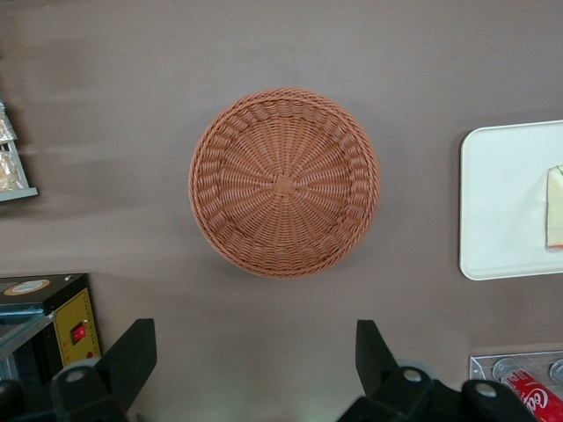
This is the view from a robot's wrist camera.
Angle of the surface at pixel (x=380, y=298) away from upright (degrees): 90
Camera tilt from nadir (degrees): 11
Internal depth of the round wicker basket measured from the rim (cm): 4.6
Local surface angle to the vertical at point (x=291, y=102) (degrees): 30
